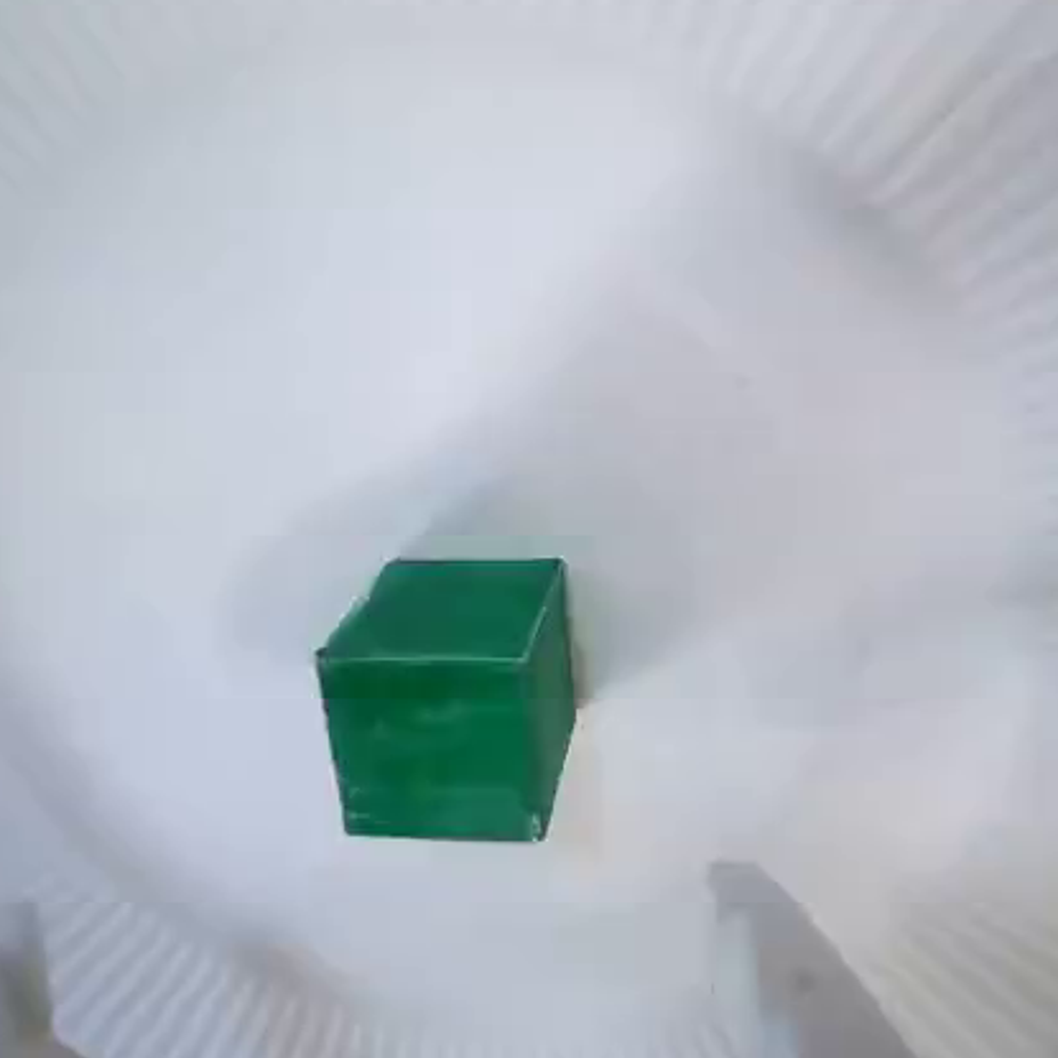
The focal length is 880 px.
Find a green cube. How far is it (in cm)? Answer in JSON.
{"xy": [447, 694], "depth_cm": 8.9}
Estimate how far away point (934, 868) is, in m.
0.12
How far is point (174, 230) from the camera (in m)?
0.10
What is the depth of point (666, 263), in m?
0.09
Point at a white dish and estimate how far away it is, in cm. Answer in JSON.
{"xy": [804, 238], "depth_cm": 9.1}
